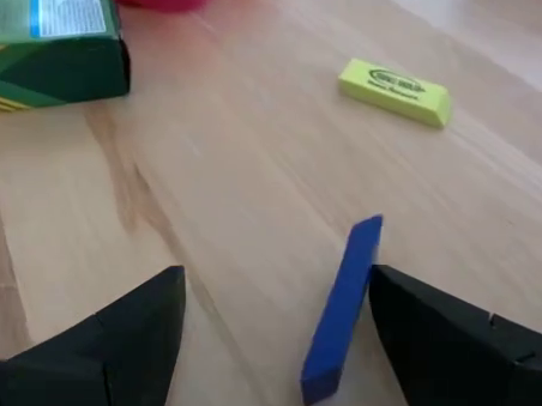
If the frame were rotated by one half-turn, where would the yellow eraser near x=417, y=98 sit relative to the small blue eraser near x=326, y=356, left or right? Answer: Left
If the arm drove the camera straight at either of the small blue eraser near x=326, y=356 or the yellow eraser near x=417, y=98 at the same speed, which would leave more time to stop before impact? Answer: The yellow eraser
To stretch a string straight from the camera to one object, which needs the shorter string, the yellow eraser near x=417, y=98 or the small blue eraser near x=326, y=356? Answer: The small blue eraser
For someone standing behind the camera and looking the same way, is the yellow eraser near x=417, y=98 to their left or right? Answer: Right
